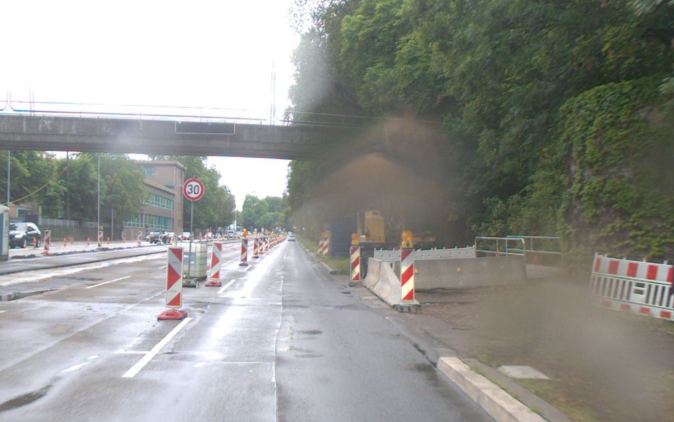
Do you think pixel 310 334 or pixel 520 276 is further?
pixel 520 276

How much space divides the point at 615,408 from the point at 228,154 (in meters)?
29.3

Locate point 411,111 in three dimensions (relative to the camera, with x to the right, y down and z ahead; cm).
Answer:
(368, -463, 3944)

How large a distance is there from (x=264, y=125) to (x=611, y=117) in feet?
65.9

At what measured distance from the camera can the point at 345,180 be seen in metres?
56.8

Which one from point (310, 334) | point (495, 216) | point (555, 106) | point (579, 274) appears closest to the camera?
point (310, 334)

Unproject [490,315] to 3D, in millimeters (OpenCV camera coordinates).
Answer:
(2890, 1878, 15054)

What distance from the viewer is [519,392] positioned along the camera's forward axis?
7181 millimetres

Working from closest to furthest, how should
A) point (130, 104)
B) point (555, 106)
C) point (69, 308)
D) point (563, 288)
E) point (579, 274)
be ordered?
1. point (69, 308)
2. point (579, 274)
3. point (563, 288)
4. point (555, 106)
5. point (130, 104)

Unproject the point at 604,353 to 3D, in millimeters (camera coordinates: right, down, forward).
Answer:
(3562, 1809, 10714)

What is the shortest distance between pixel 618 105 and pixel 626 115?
11.6 inches

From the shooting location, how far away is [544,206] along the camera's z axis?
82.5 ft

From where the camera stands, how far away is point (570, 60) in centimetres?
1661

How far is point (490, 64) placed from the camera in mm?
16987

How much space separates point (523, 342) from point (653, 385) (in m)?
3.84

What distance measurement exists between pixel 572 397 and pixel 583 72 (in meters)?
13.2

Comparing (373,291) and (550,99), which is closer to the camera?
(550,99)

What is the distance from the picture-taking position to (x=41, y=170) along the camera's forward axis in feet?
249

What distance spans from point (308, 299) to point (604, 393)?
10.9m

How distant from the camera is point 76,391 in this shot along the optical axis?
7405mm

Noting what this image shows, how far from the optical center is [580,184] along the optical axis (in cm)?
1610

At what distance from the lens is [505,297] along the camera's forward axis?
18504 millimetres

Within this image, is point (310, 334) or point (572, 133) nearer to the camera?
point (310, 334)
